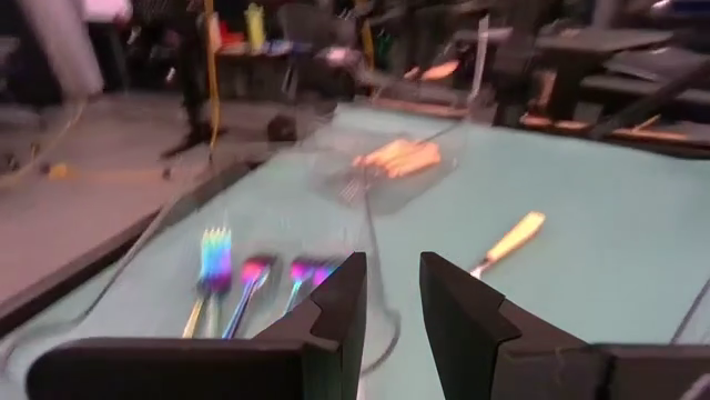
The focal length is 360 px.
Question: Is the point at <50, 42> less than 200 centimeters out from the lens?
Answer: nope

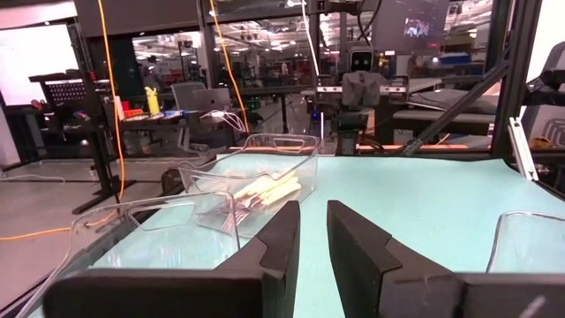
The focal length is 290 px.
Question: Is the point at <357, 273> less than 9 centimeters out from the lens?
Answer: yep

